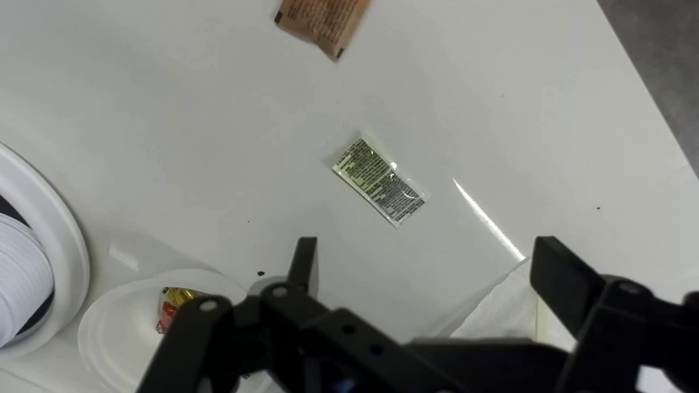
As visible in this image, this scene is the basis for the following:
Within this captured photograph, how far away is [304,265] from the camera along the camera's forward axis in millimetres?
131

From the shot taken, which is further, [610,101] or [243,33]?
[610,101]

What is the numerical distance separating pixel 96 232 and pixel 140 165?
0.251 ft

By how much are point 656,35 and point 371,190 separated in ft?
0.77

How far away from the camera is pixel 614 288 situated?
0.379ft

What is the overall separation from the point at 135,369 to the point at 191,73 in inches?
10.51

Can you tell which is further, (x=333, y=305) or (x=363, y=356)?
(x=333, y=305)

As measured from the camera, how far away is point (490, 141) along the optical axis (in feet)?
1.02

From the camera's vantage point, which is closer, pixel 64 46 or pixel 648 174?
pixel 64 46

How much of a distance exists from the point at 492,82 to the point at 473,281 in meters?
0.18

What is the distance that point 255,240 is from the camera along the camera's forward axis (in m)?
0.34

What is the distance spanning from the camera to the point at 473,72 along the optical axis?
0.941ft

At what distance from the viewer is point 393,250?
1.156ft

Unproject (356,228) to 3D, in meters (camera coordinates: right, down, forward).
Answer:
(0.005, 0.025, 0.340)

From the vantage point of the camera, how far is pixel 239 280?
0.36 m

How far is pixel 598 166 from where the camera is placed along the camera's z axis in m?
0.33

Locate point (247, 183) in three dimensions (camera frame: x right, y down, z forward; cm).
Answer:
(-8.3, -1.2, 31.8)
